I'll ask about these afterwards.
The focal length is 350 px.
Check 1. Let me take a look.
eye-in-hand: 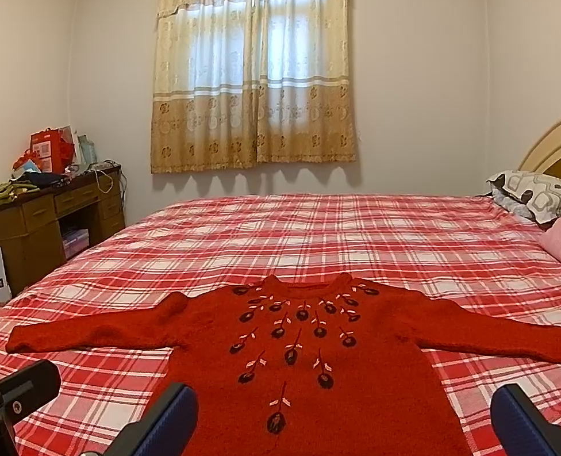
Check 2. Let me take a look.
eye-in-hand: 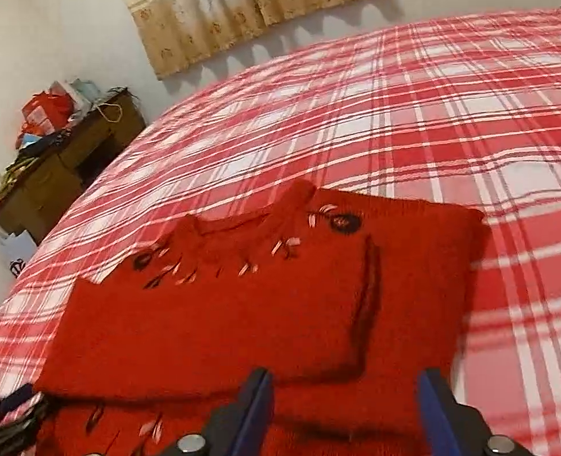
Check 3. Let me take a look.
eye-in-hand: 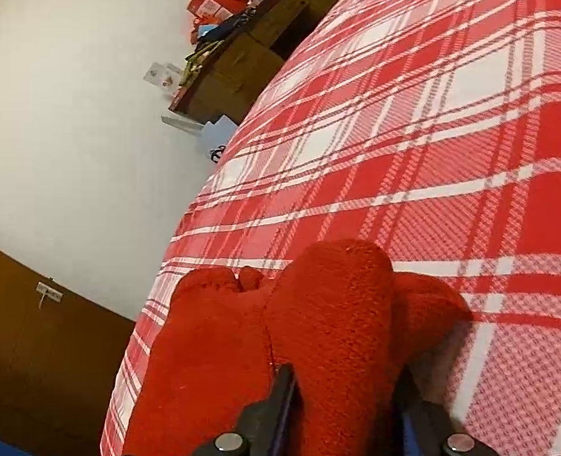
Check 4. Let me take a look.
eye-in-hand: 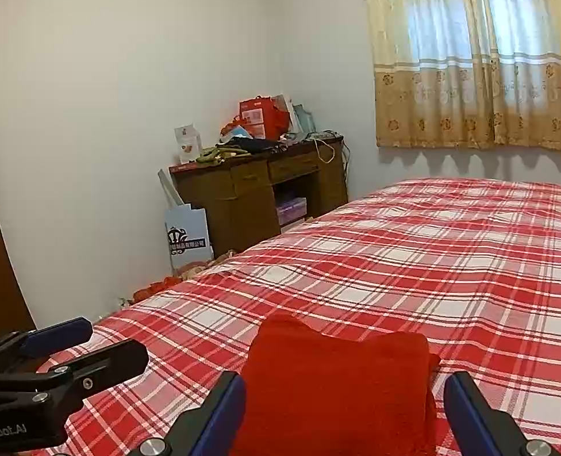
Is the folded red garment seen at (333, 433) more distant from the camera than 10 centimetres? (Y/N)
Y.
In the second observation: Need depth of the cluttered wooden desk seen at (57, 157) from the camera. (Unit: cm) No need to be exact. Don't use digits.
One hundred eighty-one centimetres.
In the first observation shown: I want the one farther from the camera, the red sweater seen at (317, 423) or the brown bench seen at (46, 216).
The brown bench.
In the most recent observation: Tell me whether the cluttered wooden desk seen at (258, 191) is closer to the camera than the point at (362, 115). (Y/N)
Y.
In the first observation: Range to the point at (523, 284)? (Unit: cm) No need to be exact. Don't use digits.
Sixty-one centimetres.
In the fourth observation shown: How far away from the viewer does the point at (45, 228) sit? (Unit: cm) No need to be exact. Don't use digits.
One hundred seventy-one centimetres.
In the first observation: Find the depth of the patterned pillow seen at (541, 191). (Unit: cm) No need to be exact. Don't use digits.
One hundred five centimetres.
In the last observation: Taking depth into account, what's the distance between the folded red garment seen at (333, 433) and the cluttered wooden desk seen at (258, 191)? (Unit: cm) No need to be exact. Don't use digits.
One hundred ninety-seven centimetres.
